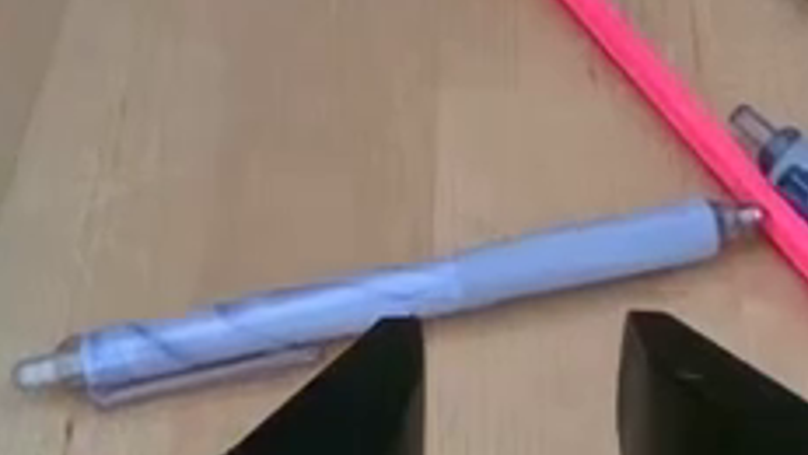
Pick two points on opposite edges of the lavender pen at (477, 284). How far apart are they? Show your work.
Actual size ≈ 14.0 cm
Opposite edges: (23, 384), (758, 223)
Apparent size = √((758 − 23)² + (384 − 223)²) = 752 px
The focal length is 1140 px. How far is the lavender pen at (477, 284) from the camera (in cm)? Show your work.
Depth = focal length × actual size ÷ apparent size = 1140 × 14.0 ÷ 752 = 21.2 cm
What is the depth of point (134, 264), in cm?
22.6
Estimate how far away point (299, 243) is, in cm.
22.6
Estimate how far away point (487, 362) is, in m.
0.21
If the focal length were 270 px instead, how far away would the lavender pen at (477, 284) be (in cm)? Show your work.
Depth = focal length × actual size ÷ apparent size = 270 × 14.0 ÷ 752 = 5.0 cm
